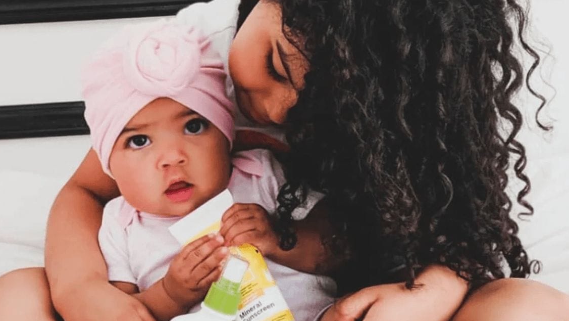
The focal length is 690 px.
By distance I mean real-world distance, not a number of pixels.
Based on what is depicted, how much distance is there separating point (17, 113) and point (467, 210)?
921 millimetres

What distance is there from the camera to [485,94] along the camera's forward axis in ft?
2.33

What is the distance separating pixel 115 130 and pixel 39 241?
14.8 inches

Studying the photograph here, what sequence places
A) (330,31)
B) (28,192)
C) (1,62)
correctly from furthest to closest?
(1,62)
(28,192)
(330,31)

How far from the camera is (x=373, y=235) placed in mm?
771

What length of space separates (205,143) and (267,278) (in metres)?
0.16

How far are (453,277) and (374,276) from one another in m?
0.10

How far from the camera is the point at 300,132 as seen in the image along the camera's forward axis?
733 millimetres

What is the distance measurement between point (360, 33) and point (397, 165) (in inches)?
5.4

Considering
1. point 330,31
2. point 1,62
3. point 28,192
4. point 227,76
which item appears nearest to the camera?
point 330,31

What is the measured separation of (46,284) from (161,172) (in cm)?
21

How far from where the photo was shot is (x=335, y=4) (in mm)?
656

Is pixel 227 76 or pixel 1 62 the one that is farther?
pixel 1 62

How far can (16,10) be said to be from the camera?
4.14 ft

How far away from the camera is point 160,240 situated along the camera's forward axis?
775mm

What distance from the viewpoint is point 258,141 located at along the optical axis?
880 millimetres

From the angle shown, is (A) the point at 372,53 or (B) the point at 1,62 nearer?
(A) the point at 372,53

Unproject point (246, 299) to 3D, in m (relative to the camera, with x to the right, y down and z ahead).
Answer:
(-0.04, 0.13, 0.66)

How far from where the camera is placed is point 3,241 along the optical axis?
101cm

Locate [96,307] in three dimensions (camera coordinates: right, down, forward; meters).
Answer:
(-0.20, 0.15, 0.72)

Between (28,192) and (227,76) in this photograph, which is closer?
(227,76)

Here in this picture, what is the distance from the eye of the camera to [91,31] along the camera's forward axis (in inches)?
51.0

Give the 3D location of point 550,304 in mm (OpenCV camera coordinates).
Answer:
(252, 136, 664)
